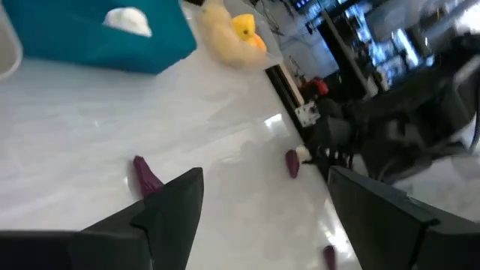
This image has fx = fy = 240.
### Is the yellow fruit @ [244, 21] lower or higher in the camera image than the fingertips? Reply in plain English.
In the camera image, the yellow fruit @ [244, 21] appears higher than the fingertips.

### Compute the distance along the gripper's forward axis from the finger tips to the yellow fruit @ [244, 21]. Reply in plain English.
Roughly 40.2 centimeters ahead of the tips.

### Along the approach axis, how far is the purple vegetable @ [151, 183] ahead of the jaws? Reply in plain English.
About 10.8 centimeters.

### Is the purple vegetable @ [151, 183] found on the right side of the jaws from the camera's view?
No.

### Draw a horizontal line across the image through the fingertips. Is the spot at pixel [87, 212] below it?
Yes.

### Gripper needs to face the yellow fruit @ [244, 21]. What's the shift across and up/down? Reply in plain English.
0.8 centimeters to the left and 10.5 centimeters up to line up with the yellow fruit @ [244, 21].

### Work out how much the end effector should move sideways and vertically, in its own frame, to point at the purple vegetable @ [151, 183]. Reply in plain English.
The sideways and vertical offset from the gripper's axis to the purple vegetable @ [151, 183] is 9.8 centimeters to the left and 6.6 centimeters down.

